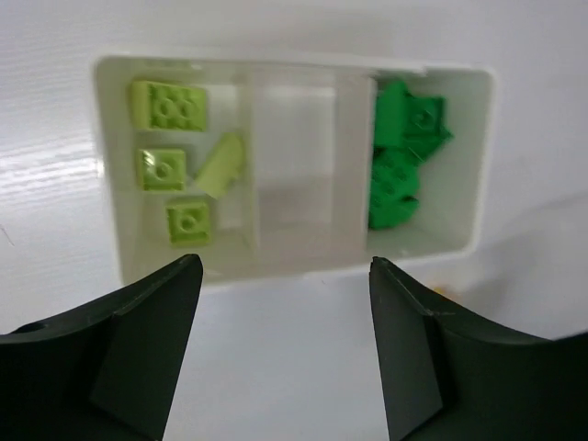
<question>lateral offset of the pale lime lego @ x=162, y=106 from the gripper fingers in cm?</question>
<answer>8.8 to the left</answer>
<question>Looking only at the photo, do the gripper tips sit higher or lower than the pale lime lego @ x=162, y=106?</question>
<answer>lower</answer>
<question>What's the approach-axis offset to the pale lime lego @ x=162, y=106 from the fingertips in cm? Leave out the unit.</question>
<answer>14.1</answer>
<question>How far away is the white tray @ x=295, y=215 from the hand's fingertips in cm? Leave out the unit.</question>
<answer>18.3</answer>
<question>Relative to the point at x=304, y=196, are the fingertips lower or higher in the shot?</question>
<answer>lower</answer>
